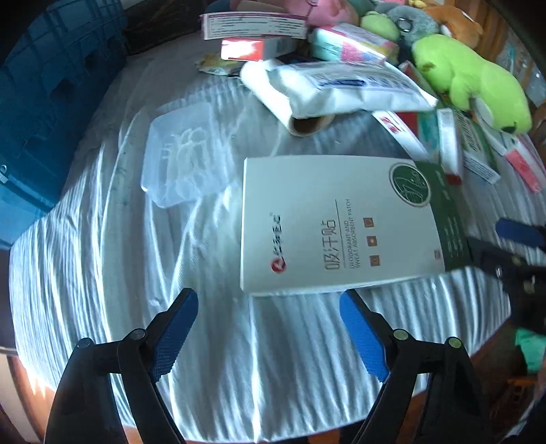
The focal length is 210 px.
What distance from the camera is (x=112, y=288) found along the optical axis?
0.133 metres

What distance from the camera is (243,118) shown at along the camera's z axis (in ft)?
0.594

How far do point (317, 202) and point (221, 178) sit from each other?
0.265ft

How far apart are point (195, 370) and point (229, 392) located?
0.089 feet

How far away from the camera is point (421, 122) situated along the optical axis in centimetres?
12.9

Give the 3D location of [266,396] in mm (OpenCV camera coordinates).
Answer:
(-2, 104, 105)

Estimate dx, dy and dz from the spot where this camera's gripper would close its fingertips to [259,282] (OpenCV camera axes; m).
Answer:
(-0.004, -0.010, -0.026)

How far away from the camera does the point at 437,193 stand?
0.356 ft

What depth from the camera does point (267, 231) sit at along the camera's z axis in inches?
4.44

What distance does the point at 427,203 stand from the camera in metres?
0.107

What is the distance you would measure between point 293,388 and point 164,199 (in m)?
0.168

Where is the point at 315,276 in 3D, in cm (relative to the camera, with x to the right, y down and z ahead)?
(2.3, 2.2, 10.2)

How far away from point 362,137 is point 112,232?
0.787ft

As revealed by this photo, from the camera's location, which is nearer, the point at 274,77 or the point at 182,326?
the point at 182,326

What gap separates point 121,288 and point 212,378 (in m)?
0.098

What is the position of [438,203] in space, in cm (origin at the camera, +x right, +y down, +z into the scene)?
(11.3, -2.0, 10.6)

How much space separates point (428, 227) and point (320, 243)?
2.85 inches

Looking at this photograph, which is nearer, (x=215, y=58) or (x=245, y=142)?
(x=245, y=142)

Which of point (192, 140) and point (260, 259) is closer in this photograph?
point (260, 259)

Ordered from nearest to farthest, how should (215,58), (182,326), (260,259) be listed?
(182,326) → (260,259) → (215,58)

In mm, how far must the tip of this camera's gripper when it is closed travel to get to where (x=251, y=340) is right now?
36

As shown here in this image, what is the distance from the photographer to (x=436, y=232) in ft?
0.331

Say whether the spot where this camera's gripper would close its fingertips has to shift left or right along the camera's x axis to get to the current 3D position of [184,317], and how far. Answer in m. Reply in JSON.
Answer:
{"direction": "left", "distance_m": 0.041}

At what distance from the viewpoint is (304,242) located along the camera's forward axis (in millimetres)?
108

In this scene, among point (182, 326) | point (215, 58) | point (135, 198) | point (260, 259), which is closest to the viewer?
point (182, 326)

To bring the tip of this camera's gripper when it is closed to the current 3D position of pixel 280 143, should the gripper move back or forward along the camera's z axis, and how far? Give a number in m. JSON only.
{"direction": "forward", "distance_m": 0.037}

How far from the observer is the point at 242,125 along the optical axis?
0.178 m
